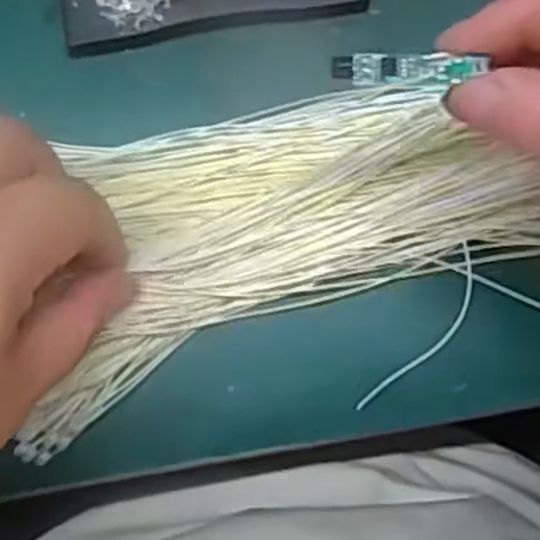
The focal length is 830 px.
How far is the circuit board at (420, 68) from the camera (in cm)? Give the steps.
Edge pixels: (331, 71), (490, 69)
Physical size ≈ 3.7 cm
Size in pixels = sqrt((490 - 331)^2 + (71 - 69)^2) = 159 px
Depth = focal length * physical size / size in pixels = 830 * 3.7 / 159 = 19.3 cm
